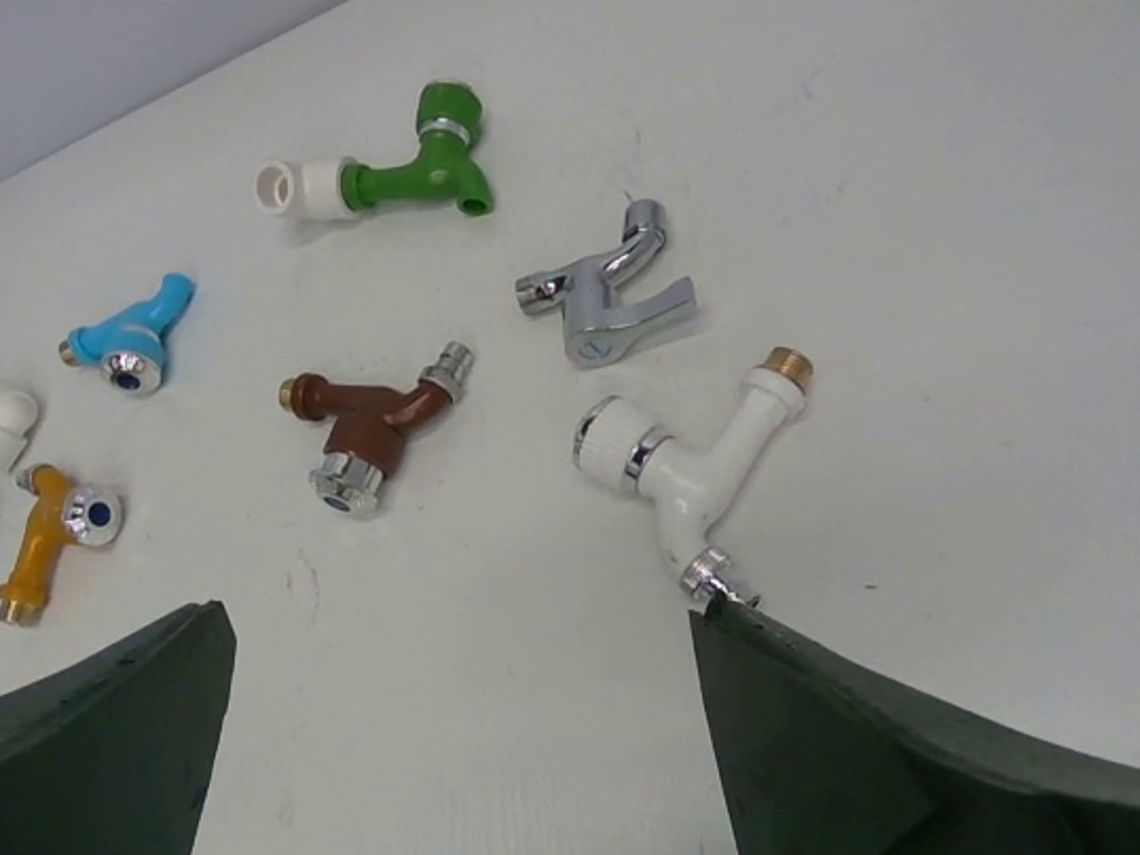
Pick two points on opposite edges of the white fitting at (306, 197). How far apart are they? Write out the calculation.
Real size ≈ 3.2 cm
Edge pixels: (306, 164), (306, 219)
Size in pixels = 219 − 164 = 55 px
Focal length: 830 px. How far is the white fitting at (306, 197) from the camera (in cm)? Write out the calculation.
Distance = focal length × real size ÷ size in pixels = 830 × 3.2 ÷ 55 = 48.3 cm
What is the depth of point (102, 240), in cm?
65.6
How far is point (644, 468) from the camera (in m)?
0.353
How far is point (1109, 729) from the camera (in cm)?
27.3
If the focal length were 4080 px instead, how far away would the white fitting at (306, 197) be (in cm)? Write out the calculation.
Distance = focal length × real size ÷ size in pixels = 4080 × 3.2 ÷ 55 = 237.4 cm
